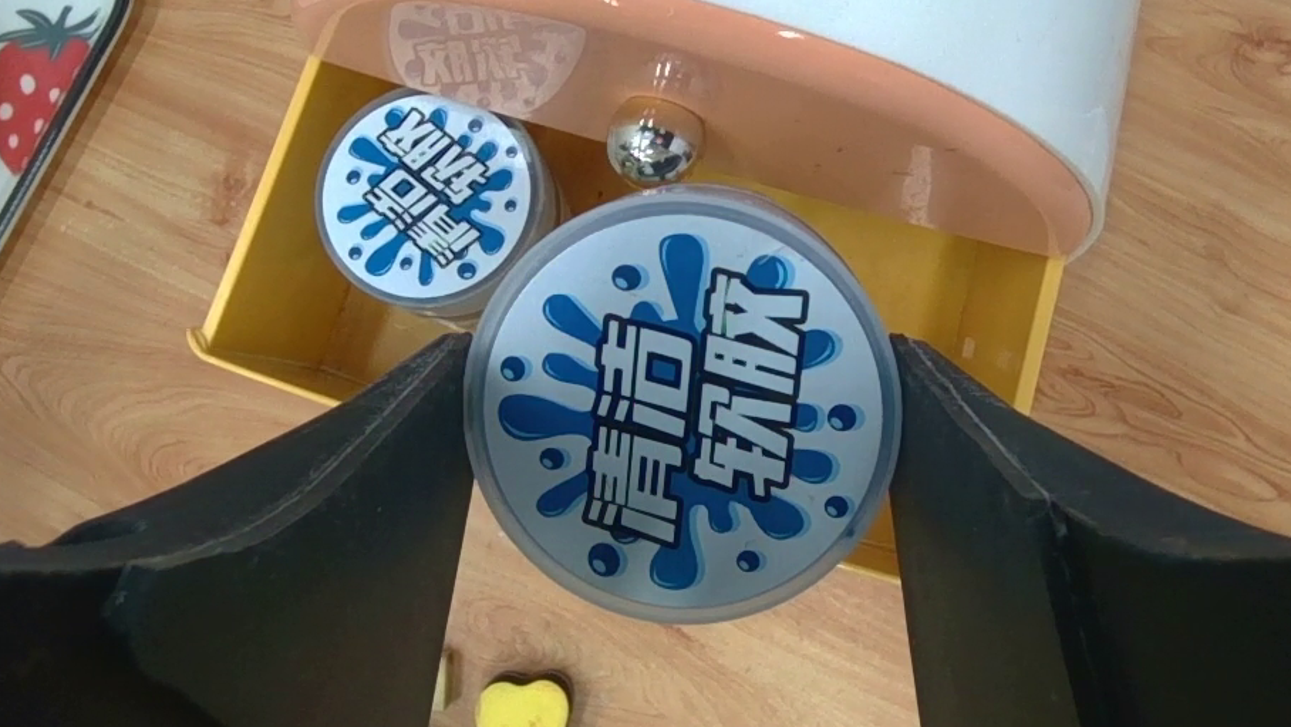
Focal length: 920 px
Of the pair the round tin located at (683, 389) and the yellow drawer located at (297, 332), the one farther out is the yellow drawer.
